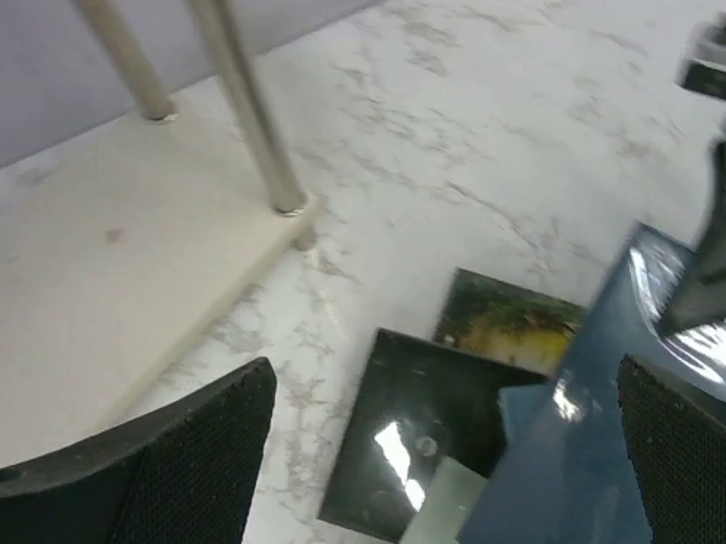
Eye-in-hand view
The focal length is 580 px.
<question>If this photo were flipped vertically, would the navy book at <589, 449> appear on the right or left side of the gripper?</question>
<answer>Right.</answer>
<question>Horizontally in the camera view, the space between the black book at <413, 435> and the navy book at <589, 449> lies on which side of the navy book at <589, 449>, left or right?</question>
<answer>Left.</answer>
